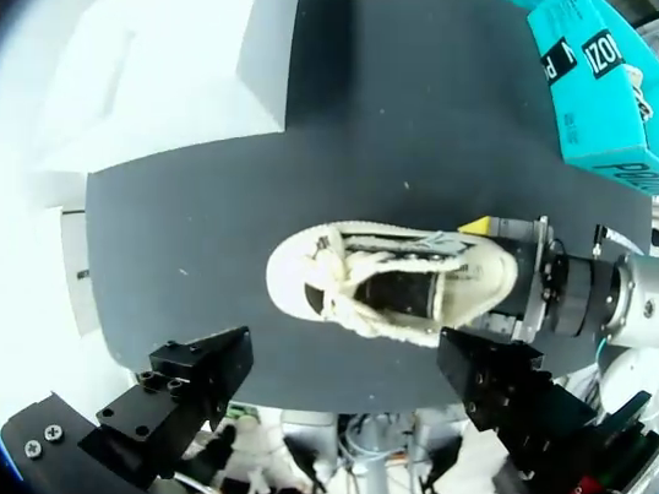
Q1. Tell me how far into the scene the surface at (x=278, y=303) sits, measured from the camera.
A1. 25.1cm from the camera.

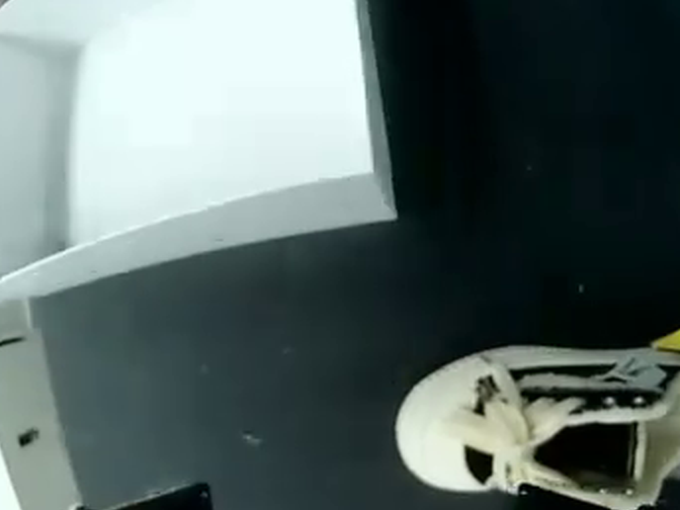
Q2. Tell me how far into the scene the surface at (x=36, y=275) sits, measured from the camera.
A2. 23.9cm from the camera.

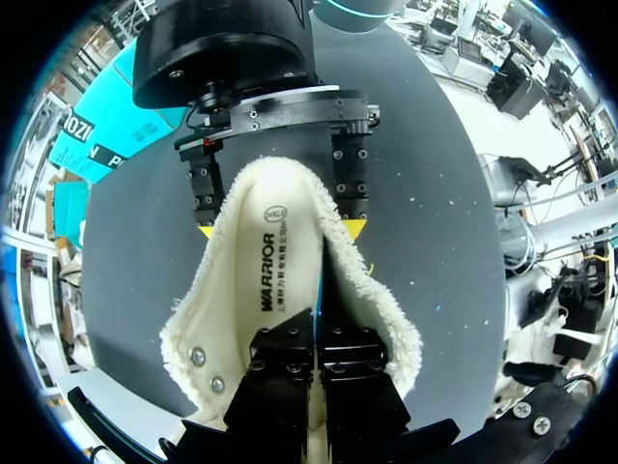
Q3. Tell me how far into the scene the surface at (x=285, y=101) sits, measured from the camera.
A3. 9.2cm from the camera.

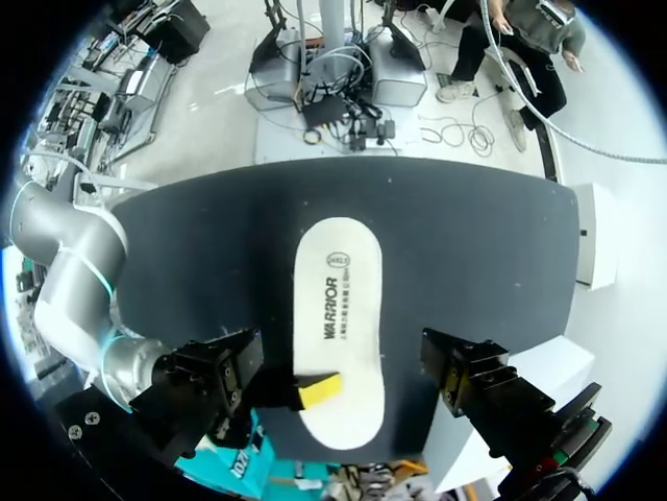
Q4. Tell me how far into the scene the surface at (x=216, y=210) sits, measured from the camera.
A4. 31.3cm from the camera.

